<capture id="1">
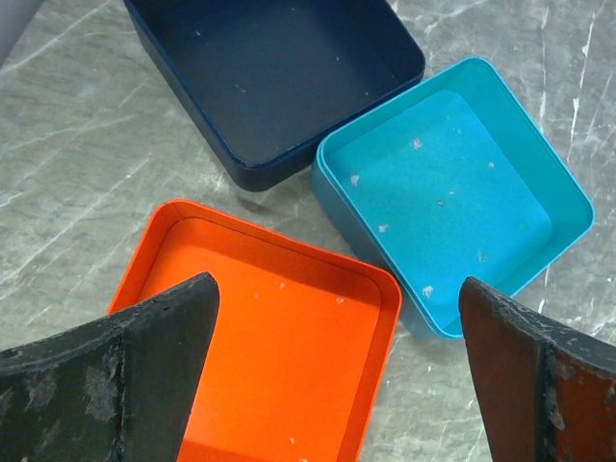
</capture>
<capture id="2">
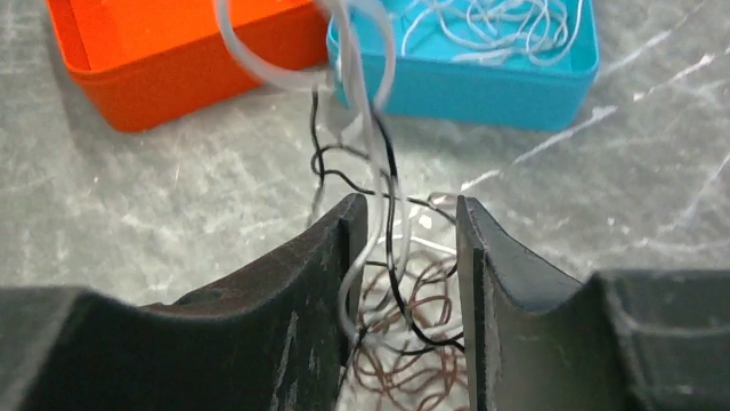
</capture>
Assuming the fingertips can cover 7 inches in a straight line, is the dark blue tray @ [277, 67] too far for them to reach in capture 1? Yes.
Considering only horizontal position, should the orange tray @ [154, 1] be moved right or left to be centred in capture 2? Right.
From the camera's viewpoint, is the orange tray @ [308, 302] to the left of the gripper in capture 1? Yes.
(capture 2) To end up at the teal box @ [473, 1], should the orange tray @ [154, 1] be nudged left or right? Right.
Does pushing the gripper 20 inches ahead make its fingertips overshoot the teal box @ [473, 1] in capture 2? Yes.
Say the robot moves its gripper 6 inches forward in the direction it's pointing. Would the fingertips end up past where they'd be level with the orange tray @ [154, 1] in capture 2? No.
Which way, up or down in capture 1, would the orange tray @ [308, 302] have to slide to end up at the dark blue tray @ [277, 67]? Up.
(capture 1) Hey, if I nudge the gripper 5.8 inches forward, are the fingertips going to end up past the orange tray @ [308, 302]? Yes.
